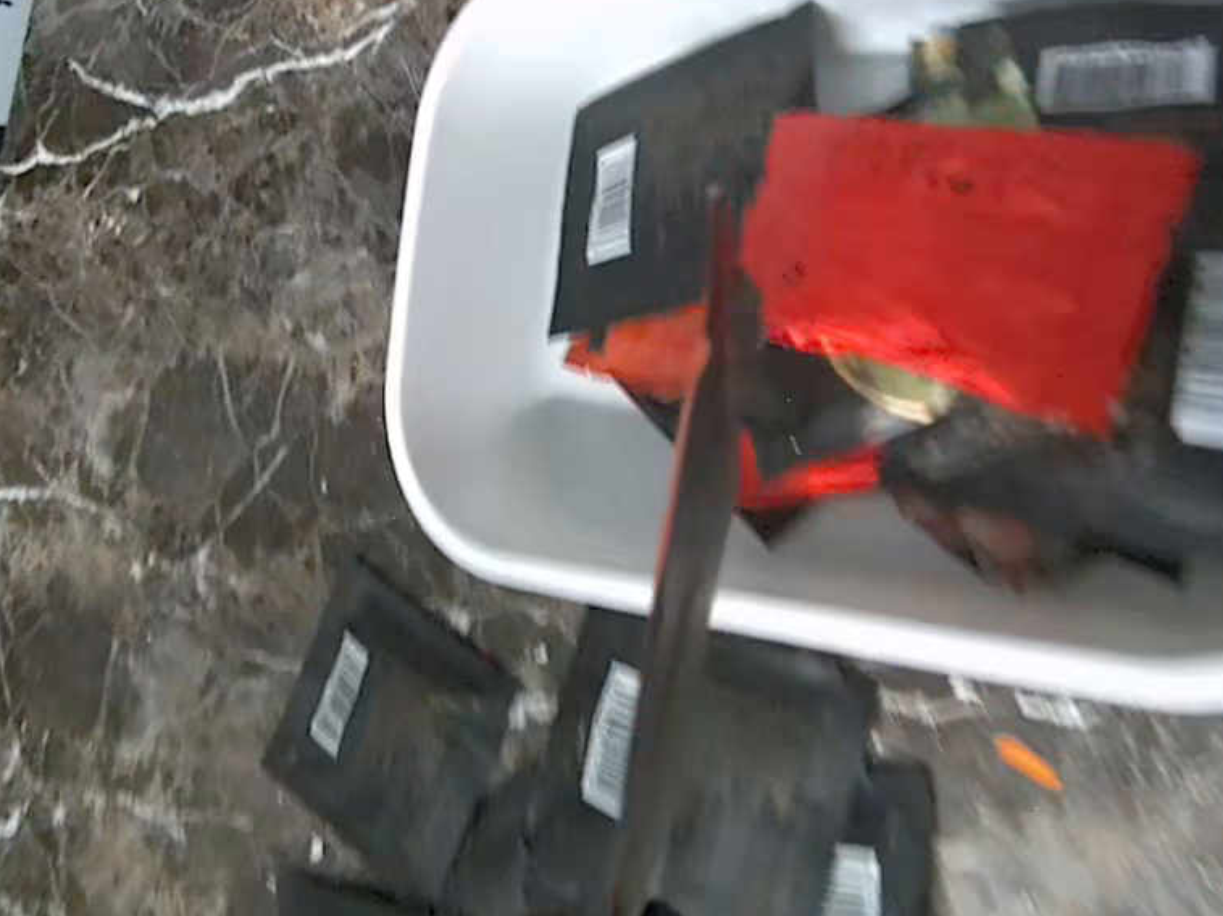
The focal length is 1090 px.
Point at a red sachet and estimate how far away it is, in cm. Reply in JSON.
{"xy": [962, 255], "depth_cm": 23.5}
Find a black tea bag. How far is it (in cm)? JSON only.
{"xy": [392, 726], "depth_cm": 36.6}
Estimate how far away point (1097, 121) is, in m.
0.245
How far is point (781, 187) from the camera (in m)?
0.274
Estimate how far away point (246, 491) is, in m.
0.435
